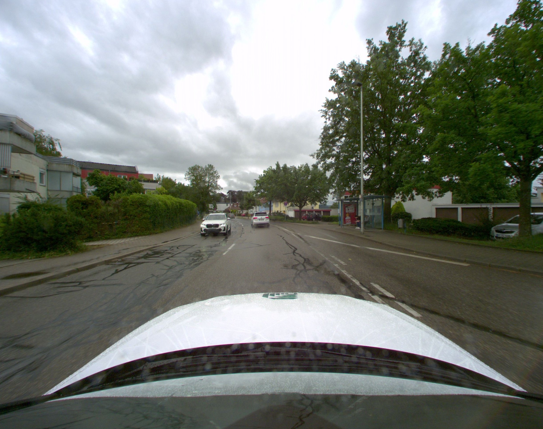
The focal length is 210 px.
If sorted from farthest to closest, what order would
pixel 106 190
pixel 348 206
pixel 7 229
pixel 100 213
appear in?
pixel 106 190, pixel 348 206, pixel 100 213, pixel 7 229

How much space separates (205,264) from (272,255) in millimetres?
2354

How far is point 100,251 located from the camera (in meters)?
9.46

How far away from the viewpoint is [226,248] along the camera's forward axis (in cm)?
982

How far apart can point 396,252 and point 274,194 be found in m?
29.4

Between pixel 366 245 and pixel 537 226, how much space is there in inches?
296

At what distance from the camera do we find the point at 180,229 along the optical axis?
21.3m

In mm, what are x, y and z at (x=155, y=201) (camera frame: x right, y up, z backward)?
(-8454, 963, -15895)

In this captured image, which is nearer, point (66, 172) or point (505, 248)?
point (505, 248)

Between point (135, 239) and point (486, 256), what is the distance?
16.1 metres

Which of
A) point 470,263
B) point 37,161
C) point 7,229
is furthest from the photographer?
point 37,161

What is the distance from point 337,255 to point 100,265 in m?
7.79

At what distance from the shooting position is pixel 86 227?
935 centimetres

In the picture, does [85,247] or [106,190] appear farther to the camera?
[106,190]

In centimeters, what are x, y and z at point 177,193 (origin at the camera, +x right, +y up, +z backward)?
(-2303, 513, -5353)

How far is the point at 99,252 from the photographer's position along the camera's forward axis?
30.4 feet

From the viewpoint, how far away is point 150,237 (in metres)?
14.5

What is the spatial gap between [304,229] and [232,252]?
998cm

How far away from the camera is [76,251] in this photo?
8.86 metres

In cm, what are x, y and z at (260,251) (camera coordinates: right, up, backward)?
(-42, -145, -858)

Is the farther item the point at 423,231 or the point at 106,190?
the point at 106,190

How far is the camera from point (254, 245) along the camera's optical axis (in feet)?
34.2

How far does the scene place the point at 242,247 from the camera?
992 cm
